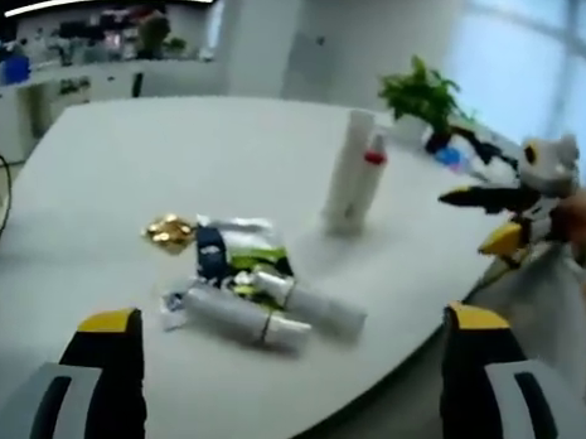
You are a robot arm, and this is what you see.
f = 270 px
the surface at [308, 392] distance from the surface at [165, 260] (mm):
217
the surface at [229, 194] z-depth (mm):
444
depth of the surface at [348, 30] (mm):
2499
